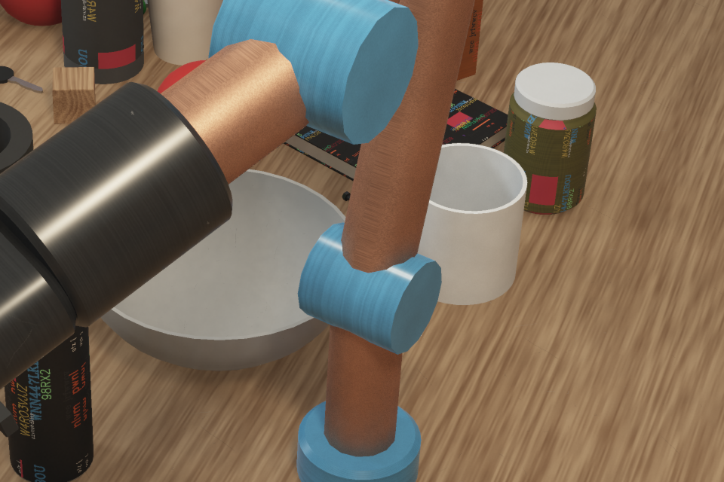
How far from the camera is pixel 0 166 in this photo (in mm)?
1437

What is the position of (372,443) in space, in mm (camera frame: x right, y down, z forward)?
(6, 126, 1229)

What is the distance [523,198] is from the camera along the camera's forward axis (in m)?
1.39

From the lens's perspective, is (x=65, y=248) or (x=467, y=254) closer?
(x=65, y=248)

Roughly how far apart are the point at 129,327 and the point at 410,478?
0.685ft

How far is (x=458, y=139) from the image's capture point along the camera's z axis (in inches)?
61.20

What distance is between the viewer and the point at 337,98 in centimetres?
78.1

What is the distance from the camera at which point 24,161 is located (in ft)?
2.50

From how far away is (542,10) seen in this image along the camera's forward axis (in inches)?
68.79

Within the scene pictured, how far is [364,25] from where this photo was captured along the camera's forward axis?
2.561 ft

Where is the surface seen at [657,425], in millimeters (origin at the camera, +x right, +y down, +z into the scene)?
(198, 124, 1324)

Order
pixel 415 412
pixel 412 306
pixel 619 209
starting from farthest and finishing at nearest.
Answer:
pixel 619 209, pixel 415 412, pixel 412 306

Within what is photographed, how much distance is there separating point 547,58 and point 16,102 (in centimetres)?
44.9

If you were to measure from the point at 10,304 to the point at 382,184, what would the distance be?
421 millimetres

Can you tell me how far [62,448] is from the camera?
4.025 ft

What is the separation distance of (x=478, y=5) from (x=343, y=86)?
0.85 m

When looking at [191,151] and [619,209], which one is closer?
[191,151]
